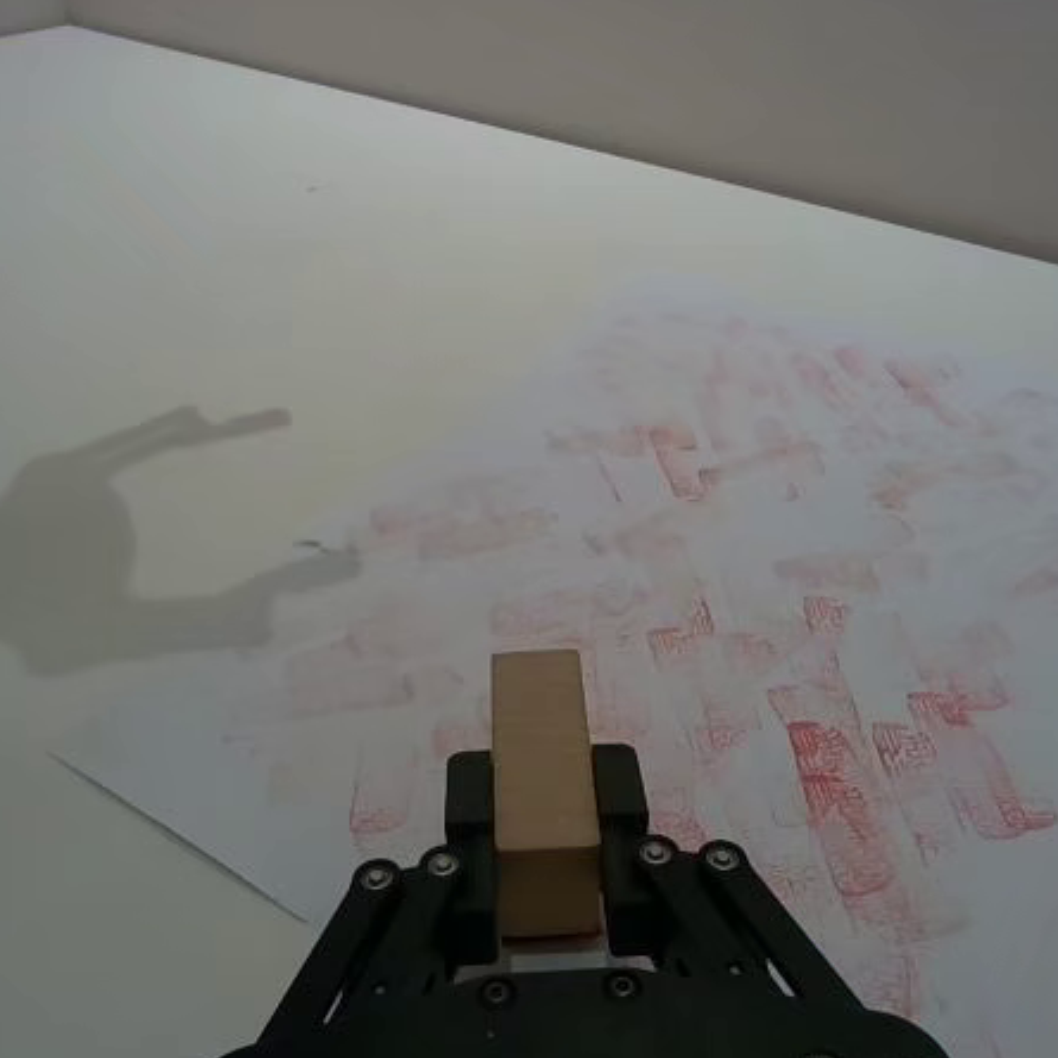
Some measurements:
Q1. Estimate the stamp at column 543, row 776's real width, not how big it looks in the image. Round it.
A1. Just about 2 centimeters.

